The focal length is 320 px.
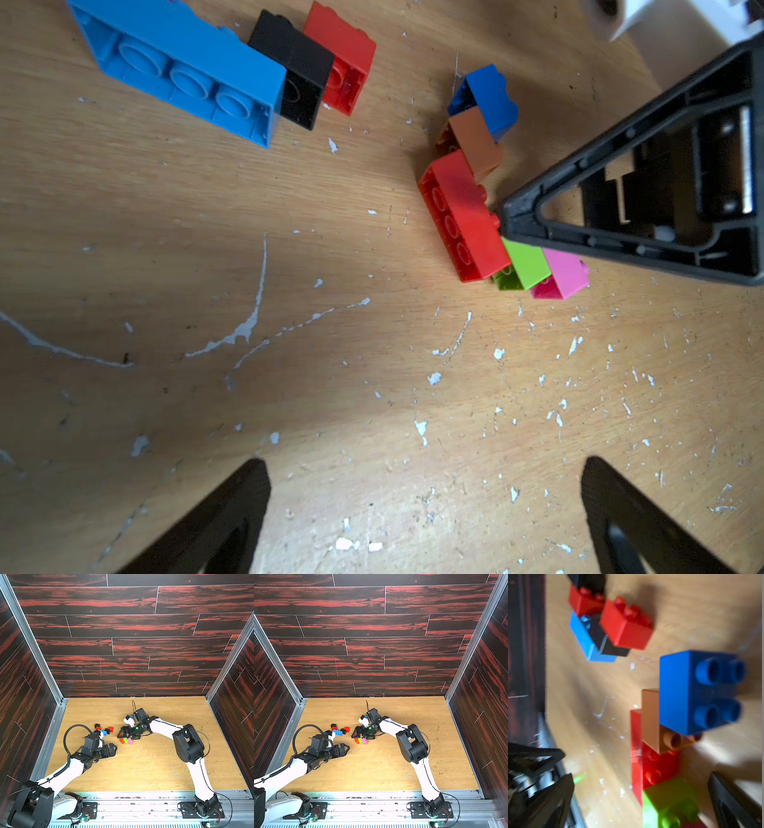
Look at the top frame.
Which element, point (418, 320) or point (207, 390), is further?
point (418, 320)

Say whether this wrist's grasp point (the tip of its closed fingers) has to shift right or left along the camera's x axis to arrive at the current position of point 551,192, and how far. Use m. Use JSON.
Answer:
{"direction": "right", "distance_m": 0.063}

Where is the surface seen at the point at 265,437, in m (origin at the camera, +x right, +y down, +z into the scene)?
(-0.049, 0.062, 0.146)

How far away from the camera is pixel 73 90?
141 mm

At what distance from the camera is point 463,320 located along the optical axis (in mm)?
194

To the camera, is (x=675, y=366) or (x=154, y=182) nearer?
(x=154, y=182)

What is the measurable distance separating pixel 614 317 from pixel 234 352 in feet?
0.927

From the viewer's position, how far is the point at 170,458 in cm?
13.3

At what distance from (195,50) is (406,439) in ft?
0.596

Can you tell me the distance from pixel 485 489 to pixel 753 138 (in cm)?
19.4

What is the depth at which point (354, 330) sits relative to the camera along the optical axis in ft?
0.551

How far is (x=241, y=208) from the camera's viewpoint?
15.7 centimetres

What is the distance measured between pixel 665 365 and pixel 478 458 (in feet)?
0.759

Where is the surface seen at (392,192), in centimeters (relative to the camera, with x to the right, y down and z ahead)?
(0.7, -5.2, 18.9)

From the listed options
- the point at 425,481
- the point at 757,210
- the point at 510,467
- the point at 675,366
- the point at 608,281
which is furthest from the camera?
the point at 675,366

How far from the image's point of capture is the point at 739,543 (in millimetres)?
279

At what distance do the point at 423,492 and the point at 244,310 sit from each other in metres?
0.125

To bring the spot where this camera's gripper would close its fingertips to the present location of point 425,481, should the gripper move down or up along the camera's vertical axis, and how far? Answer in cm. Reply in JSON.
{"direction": "down", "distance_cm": 4.6}

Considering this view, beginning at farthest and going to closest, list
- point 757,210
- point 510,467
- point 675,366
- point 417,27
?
point 675,366 → point 417,27 → point 510,467 → point 757,210

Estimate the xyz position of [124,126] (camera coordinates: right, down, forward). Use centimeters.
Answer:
(-10.4, -6.2, 14.5)

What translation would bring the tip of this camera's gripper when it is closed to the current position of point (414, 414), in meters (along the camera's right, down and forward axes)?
(0.007, 0.013, 0.079)

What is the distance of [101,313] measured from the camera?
133mm

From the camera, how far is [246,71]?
0.134 m

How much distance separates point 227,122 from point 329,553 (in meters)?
0.189

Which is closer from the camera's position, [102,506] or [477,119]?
[102,506]

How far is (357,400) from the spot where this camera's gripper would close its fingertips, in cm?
7.2

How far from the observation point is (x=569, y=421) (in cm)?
21.6
